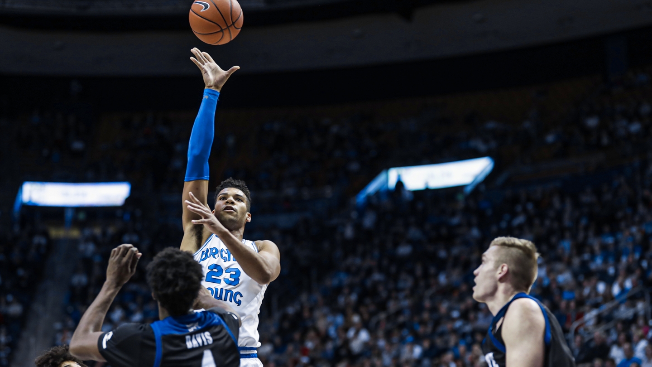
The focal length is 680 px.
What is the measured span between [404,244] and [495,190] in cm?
355

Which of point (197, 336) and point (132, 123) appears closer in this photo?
point (197, 336)

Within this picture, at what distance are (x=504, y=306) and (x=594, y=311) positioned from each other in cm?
1065

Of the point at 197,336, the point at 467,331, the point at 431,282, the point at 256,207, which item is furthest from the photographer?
the point at 256,207

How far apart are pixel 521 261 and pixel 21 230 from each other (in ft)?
64.4

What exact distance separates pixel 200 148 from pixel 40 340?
15207 mm

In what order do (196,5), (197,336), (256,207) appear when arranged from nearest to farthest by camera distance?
1. (197,336)
2. (196,5)
3. (256,207)

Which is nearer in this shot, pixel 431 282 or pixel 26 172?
pixel 431 282

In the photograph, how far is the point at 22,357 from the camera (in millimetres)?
17484

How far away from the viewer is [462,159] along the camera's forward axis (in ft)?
70.4

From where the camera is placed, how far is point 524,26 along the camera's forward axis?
2098 centimetres

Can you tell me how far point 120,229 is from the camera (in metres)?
20.4

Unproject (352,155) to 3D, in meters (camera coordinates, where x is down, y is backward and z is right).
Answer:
(-0.95, -23.14, 0.90)

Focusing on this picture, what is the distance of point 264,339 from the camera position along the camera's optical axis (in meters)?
16.7

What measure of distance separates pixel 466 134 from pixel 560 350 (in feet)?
64.0

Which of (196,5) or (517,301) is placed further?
(196,5)

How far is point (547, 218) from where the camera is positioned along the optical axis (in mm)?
17188

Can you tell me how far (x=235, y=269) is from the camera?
4824mm

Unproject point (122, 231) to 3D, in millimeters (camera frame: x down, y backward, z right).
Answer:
(1429, -20328, -6088)

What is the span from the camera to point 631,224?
15617 mm

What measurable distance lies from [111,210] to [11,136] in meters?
5.39

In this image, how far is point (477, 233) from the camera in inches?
715

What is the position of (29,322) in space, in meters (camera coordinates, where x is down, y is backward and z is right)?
(3.78, -18.47, -8.05)
